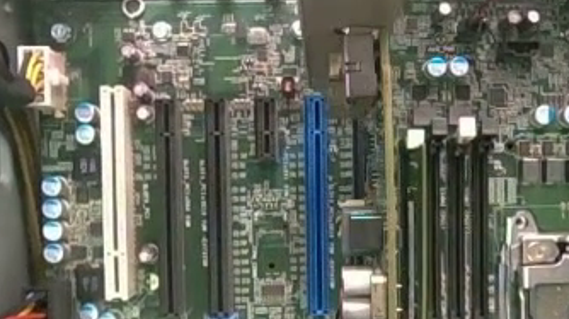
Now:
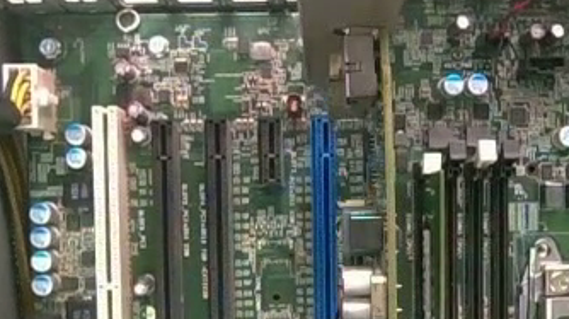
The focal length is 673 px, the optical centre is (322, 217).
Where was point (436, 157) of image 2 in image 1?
[420, 133]
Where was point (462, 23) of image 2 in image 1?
[444, 9]
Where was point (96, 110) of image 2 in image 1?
[104, 89]
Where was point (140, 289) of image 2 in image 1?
[144, 257]
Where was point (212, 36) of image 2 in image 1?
[211, 22]
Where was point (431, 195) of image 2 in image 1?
[415, 168]
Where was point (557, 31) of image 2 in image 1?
[533, 17]
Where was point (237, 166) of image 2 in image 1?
[235, 142]
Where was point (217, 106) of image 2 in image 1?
[216, 87]
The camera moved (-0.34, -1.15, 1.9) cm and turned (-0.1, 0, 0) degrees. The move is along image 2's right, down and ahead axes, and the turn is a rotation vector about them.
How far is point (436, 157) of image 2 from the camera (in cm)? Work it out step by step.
Same point in image 1: (420, 133)
Lens distortion: small
Corrected for the turn = (420, 133) rotated by (0.1, 0, 0) degrees = (420, 132)
Disparity in y = 132 − 157 = -25 px
Pixels from centre = 132 − 217 = -85 px
Depth = (focal length × move down − pixels from centre × move ahead) / disparity = (673 × (-1.15) − (-85) × 1.9) / (-25) = (-773.95 − (-161.5)) / (-25) = -612.45 / (-25) = 24.5 cm
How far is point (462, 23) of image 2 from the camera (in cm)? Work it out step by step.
Same point in image 1: (444, 9)
Lens distortion: small
Corrected for the turn = (444, 9) rotated by (0.1, 0, 0) degrees = (444, 8)
Disparity in x = 444 − 462 = -18 px
Pixels from centre = 444 − 322 = 122 px
Depth = (focal length × move right − pixels from centre × move ahead) / disparity = (673 × (-0.34) − 122 × 1.9) / (-18) = (-228.82 − 231.8) / (-18) = -460.62 / (-18) = 25.6 cm
